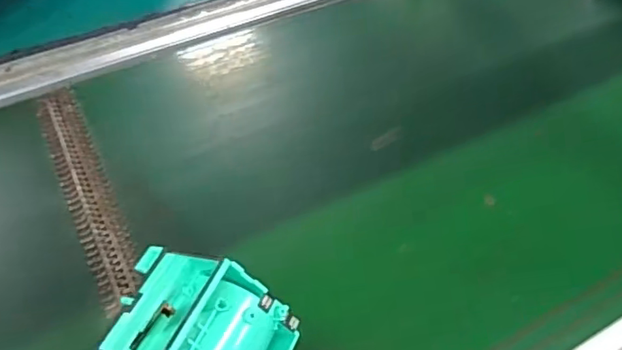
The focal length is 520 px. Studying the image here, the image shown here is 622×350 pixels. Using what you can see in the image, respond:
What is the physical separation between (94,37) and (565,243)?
45.0 centimetres

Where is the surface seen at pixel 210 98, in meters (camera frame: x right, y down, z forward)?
(-0.091, -0.070, 0.500)

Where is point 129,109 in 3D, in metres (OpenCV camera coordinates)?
(-0.154, -0.055, 0.469)

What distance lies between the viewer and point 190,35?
527 millimetres

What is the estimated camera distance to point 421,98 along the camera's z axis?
530mm

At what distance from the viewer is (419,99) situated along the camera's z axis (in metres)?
0.529

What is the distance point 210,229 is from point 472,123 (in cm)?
26.4

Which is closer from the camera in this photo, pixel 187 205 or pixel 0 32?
pixel 187 205

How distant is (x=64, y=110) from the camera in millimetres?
457

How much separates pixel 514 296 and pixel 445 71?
29.0 cm

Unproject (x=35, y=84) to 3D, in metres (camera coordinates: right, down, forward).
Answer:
(-0.238, -0.077, 0.485)

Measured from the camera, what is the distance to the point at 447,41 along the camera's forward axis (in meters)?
0.573

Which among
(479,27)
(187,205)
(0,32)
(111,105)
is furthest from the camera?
(479,27)

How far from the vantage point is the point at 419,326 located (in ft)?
1.061

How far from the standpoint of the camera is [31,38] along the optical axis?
528 millimetres

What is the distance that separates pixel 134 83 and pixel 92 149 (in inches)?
3.22

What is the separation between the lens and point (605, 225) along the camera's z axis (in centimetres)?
37.4

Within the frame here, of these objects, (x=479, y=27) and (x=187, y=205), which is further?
(x=479, y=27)

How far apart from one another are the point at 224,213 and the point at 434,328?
0.176m

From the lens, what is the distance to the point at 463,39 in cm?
57.0

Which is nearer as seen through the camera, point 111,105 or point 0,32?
point 111,105

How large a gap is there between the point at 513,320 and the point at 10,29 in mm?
510

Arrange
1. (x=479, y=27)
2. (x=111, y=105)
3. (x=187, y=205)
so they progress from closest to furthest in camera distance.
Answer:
(x=187, y=205) → (x=111, y=105) → (x=479, y=27)
